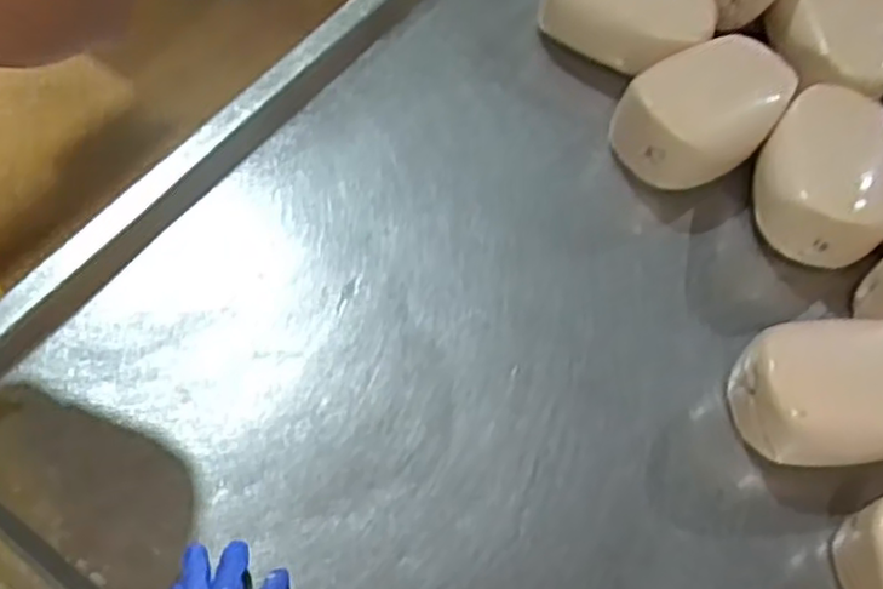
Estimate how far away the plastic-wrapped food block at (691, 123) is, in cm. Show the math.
Endpoints: (621, 165), (787, 63)
Real size ≈ 16.2 cm
Size in the image = √((787 - 621)² + (165 - 63)²) = 195 px
Focal length ≈ 890 px
Depth = focal length · real size / size in the image = 890 · 16.2 / 195 = 73.9 cm
